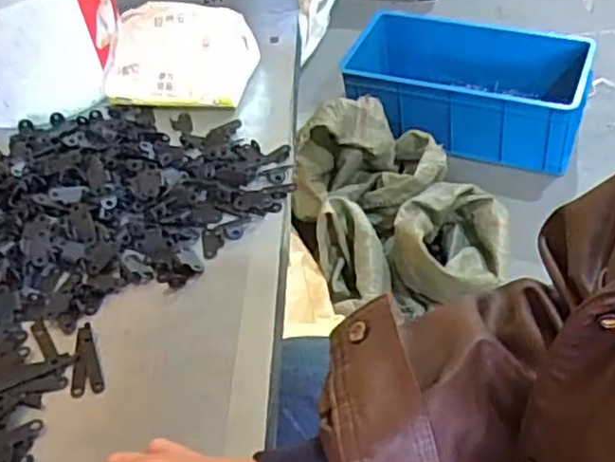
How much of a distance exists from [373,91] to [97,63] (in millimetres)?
1131

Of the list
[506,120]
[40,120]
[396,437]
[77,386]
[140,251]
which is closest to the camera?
[396,437]

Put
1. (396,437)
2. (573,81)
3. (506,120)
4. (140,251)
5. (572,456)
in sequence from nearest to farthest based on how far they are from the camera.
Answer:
1. (572,456)
2. (396,437)
3. (140,251)
4. (506,120)
5. (573,81)

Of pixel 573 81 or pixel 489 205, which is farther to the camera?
pixel 573 81

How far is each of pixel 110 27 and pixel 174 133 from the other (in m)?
0.12

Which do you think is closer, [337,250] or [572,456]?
[572,456]

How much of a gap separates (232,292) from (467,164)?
133.7 cm

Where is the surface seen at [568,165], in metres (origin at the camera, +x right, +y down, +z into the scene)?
(0.659, -0.165, 1.687)

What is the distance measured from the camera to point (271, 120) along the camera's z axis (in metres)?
0.62

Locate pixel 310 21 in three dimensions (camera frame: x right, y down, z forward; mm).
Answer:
(16, -656, 2181)

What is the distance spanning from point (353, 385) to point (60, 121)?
43.9 cm

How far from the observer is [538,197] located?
1.68 meters

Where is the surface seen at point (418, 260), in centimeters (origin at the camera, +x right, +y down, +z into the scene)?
(21.6, 5.6, 132.3)

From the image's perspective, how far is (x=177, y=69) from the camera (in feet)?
2.04

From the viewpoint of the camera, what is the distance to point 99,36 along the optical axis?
0.65 meters

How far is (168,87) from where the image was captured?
0.63 metres

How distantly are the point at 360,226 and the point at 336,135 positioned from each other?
26.0cm

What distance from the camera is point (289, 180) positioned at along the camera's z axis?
570mm

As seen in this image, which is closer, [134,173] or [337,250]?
[134,173]

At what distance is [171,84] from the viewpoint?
0.63 meters

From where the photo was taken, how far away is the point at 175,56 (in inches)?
24.37

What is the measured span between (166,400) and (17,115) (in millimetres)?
340

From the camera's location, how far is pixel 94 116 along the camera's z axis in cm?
65.8
